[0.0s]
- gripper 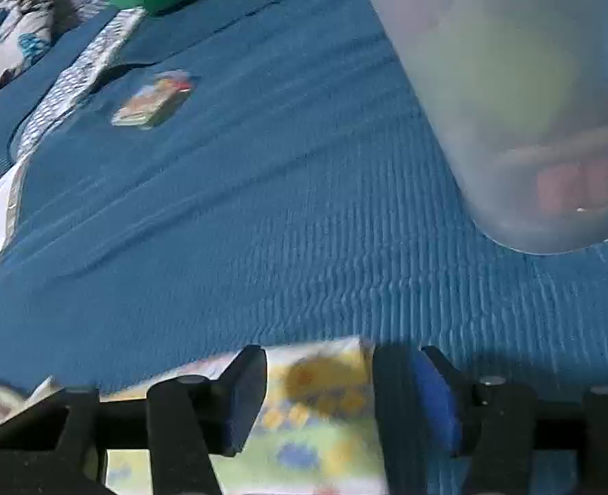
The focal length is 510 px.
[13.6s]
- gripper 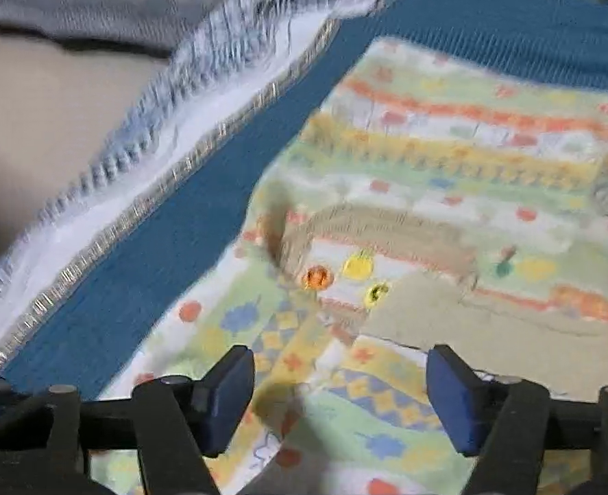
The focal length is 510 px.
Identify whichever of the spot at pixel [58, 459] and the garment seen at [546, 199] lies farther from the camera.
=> The garment seen at [546, 199]
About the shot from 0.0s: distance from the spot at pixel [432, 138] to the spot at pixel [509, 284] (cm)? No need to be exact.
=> Around 10 cm
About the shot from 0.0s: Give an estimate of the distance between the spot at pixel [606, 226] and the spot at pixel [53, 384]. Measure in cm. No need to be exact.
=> Around 30 cm
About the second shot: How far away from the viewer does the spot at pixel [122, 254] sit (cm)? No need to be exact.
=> Around 25 cm
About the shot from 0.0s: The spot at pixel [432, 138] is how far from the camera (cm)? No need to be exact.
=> Around 26 cm
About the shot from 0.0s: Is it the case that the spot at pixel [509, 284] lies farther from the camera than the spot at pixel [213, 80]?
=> No
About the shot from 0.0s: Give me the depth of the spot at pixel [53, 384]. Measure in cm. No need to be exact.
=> Around 27 cm
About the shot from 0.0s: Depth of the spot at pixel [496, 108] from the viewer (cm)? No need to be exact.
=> Around 16 cm
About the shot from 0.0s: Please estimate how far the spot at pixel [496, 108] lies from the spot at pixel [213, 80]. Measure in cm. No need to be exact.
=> Around 31 cm
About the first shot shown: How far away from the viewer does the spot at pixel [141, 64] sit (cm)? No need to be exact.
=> Around 56 cm
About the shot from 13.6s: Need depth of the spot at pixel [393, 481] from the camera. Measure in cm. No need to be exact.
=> Around 14 cm
